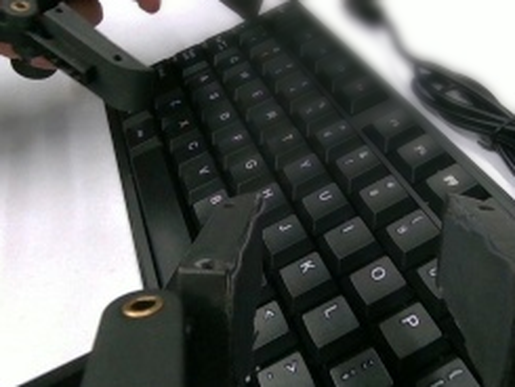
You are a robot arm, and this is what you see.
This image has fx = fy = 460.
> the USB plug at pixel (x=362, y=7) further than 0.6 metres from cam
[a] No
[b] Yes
a
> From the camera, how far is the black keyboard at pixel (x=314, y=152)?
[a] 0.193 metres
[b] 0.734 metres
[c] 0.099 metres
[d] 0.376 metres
a
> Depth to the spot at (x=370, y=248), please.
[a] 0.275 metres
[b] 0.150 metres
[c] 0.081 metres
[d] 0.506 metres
b
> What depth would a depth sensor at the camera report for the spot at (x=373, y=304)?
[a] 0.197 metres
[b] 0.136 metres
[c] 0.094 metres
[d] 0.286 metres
b
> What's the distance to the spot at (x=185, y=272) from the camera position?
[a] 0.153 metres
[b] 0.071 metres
b
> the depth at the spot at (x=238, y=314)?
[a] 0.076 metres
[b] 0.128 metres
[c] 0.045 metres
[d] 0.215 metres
a
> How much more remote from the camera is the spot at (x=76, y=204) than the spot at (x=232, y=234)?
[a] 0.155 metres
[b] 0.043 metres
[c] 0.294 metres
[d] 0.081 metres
a
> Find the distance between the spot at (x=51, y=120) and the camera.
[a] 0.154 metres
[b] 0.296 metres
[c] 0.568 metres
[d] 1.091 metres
b
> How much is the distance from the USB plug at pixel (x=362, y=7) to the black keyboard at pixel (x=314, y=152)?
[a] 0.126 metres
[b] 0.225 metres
a
